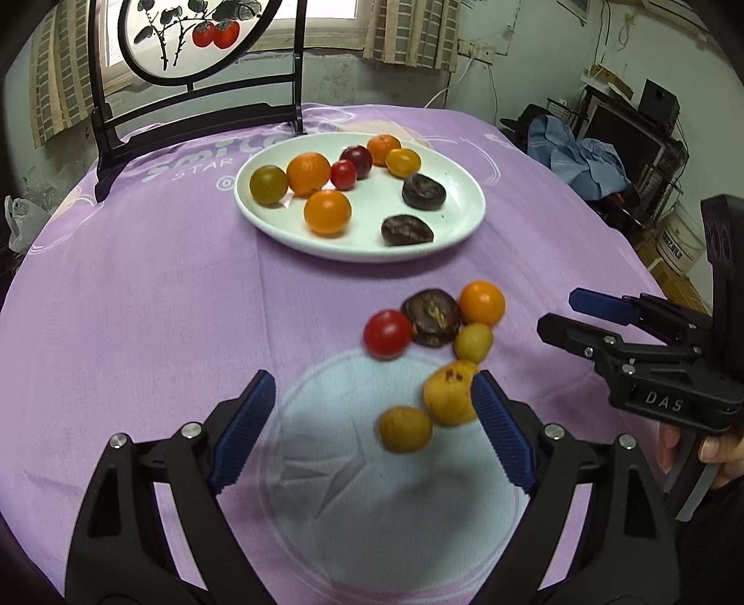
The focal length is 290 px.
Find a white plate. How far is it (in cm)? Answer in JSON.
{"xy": [375, 198], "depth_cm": 28.8}
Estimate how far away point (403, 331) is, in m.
0.168
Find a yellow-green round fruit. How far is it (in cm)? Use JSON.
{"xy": [474, 341], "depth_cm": 17.1}
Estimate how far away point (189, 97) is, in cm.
28.7
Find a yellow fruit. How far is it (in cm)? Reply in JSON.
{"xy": [448, 402], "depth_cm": 14.0}
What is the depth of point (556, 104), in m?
0.946
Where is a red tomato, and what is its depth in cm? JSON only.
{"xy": [388, 332], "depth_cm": 16.5}
